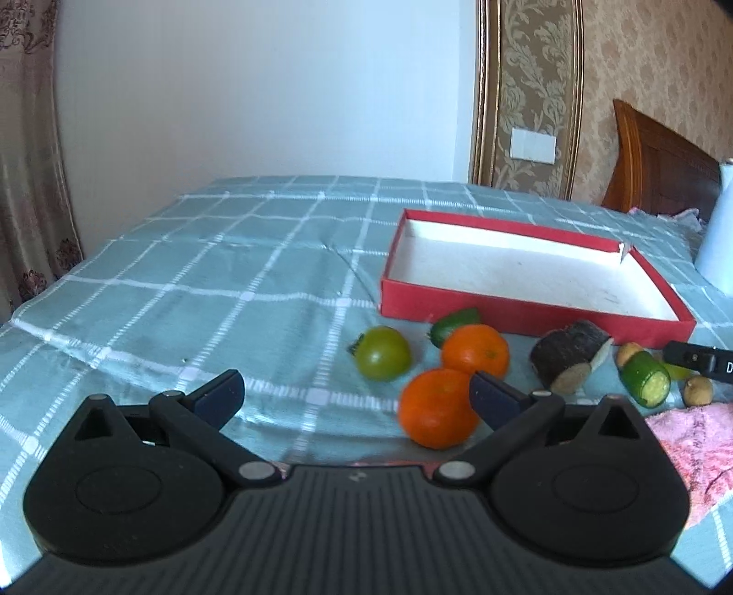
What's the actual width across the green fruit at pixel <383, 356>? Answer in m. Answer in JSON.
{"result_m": 0.033}
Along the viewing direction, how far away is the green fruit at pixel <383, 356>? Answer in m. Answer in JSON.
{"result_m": 0.195}
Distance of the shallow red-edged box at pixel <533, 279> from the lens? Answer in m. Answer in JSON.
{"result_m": 0.325}
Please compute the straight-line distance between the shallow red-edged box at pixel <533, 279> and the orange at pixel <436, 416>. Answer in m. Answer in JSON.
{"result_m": 0.237}
